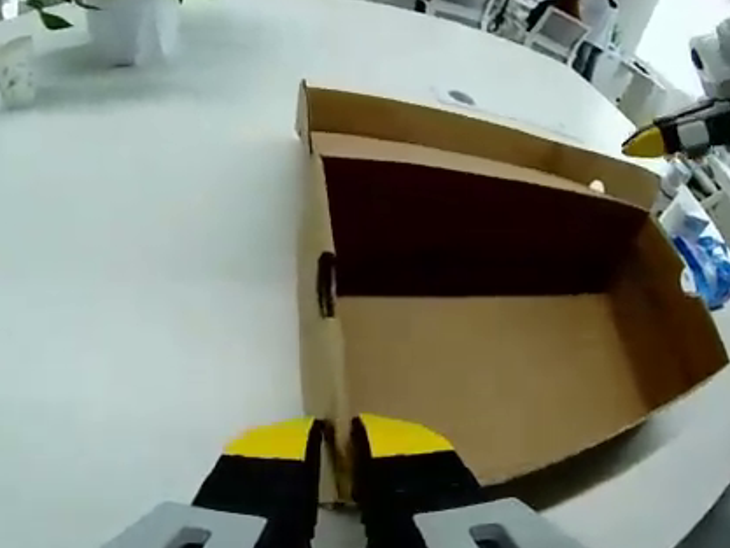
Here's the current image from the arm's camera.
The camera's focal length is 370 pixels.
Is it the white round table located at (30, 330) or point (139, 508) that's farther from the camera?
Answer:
The white round table located at (30, 330) is the farther one.
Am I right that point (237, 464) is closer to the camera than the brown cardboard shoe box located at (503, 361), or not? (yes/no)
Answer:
yes
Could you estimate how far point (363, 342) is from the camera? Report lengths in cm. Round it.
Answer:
Approximately 21 centimeters.
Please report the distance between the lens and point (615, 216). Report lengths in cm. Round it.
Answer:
Close to 24 centimeters.
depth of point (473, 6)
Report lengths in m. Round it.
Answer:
Close to 2.05 meters.
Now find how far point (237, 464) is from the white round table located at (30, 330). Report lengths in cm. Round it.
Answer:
The distance is about 20 centimeters.
